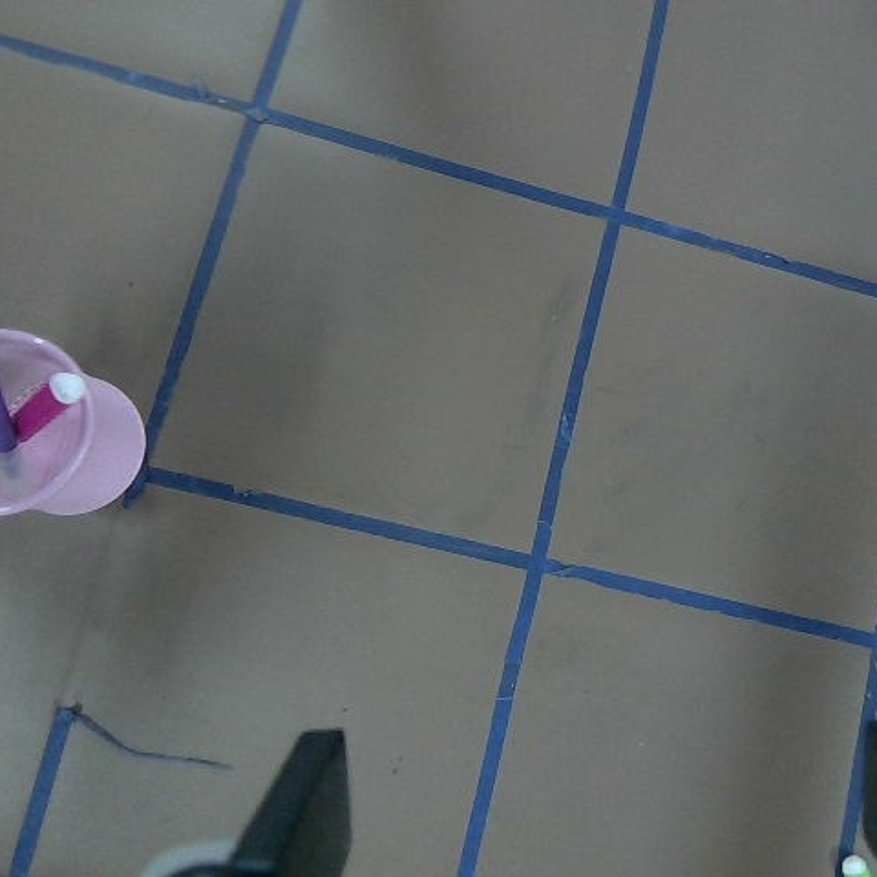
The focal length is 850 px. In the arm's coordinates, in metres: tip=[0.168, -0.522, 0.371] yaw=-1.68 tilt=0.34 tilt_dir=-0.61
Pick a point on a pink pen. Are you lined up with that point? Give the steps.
Pink pen: pixel (64, 388)
Where the gripper would land: (461, 642)
Gap right in the image ≈ -0.199 m
Gap up in the image ≈ 0.130 m
Image right, in the arm's axes = (cos(yaw), sin(yaw)) = (cos(-1.68), sin(-1.68)) = (-0.109, -0.994)
Image up, in the arm's axes = (-sin(yaw), cos(yaw)) = (0.994, -0.109)
Move = gap right × image right + gap up × image up = -0.199 × (-0.109, -0.994) + 0.130 × (0.994, -0.109) = (0.151, 0.184) m
New position = tip + move = (0.168, -0.522) + (0.151, 0.184) = (0.319, -0.338) m
Distance to move = √(0.151² + 0.184²) = 0.238 m
Lined up (within 0.02 m)? 0.238 ≥ 0.02, so no
